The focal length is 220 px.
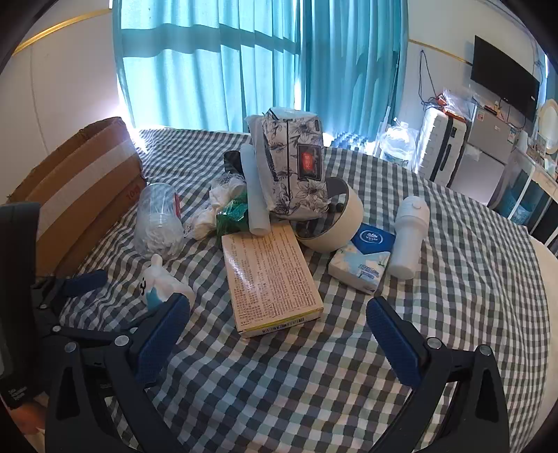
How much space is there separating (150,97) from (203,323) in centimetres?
96.9

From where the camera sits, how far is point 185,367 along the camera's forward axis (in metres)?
0.146

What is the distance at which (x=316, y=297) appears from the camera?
6.56 inches

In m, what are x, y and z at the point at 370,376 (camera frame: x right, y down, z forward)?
(0.075, 0.116, 0.135)

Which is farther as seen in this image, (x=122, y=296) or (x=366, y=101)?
(x=366, y=101)

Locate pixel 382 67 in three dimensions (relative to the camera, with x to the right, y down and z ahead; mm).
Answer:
(839, -1340, 1197)

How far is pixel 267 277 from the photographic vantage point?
0.182m

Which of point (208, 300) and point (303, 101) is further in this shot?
point (303, 101)

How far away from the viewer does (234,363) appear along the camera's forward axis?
157 millimetres

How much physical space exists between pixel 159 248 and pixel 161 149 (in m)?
0.323

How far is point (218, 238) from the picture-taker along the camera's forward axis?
0.759 feet

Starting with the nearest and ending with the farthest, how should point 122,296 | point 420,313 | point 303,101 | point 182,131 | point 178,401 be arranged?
point 178,401 < point 420,313 < point 122,296 < point 182,131 < point 303,101

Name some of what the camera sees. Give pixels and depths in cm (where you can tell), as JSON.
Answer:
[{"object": "round cream tin", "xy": [337, 224], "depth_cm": 19.1}, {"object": "white bottle", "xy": [408, 237], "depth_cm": 20.0}, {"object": "flowered tissue pack", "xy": [293, 160], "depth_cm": 19.3}, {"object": "wall screen", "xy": [502, 80]}, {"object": "plush rabbit", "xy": [160, 282], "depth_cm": 16.8}, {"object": "blue tissue packet", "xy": [363, 261], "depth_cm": 19.1}]

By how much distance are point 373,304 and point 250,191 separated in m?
0.167

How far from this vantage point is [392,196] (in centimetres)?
28.4

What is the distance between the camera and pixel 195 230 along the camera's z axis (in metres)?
0.234

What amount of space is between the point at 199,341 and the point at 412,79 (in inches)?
76.18

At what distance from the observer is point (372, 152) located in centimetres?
157.2
